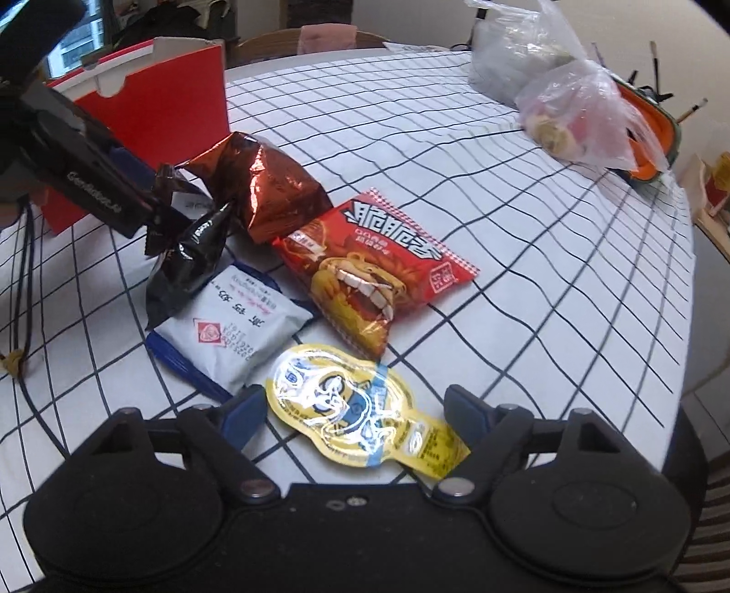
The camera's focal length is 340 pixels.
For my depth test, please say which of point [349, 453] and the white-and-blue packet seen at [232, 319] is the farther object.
white-and-blue packet seen at [232, 319]
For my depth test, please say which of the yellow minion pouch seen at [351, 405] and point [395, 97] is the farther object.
point [395, 97]
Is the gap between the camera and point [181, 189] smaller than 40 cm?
Yes
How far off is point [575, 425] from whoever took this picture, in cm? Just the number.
7
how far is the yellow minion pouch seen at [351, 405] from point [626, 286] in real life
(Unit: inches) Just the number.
11
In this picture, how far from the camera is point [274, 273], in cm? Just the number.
21
